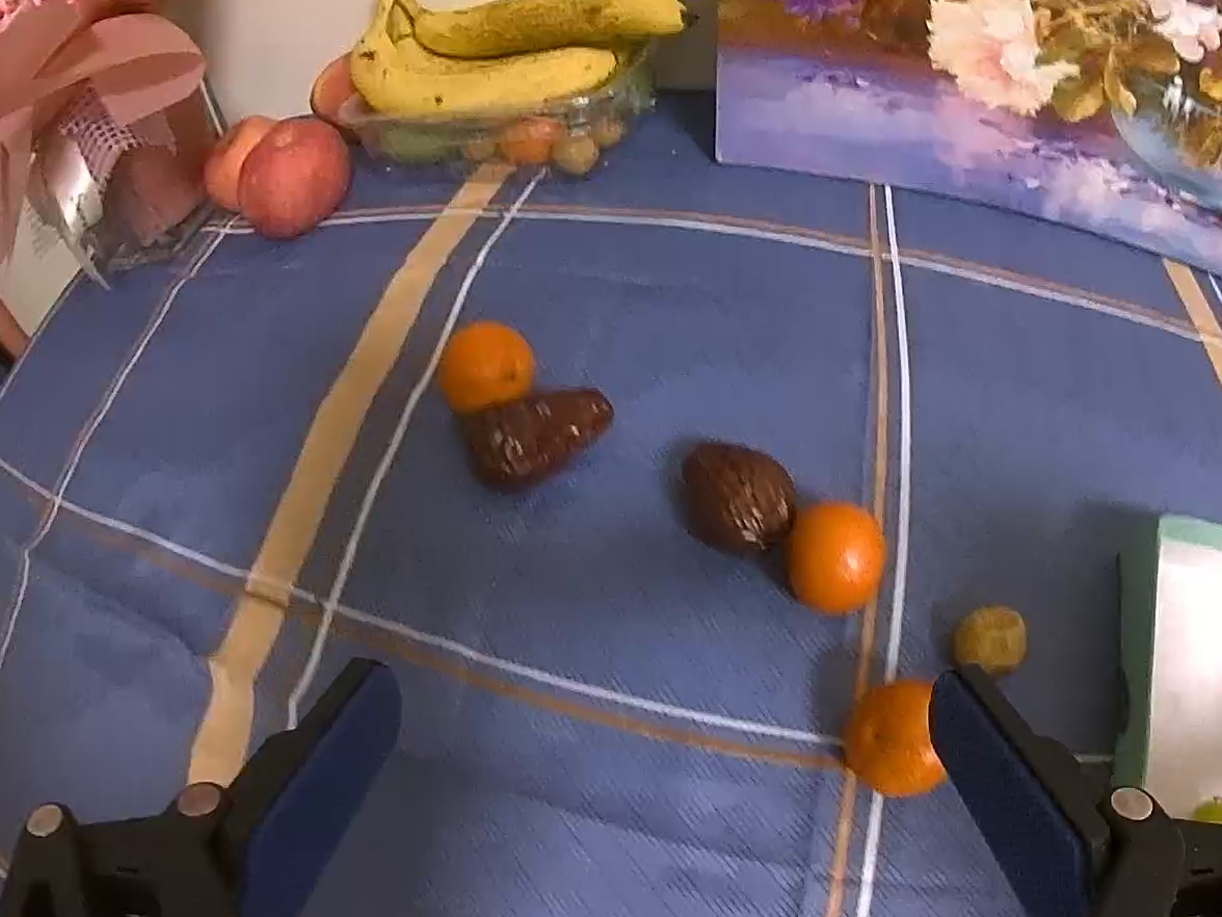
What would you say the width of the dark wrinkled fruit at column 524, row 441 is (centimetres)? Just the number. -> 2.9
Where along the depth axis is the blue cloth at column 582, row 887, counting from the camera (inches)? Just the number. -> 6.5
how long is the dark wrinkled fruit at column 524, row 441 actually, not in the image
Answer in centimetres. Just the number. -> 5.4
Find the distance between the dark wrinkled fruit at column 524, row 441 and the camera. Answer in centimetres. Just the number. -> 22.1
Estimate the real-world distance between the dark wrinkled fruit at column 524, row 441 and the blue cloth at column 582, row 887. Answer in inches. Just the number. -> 5.9
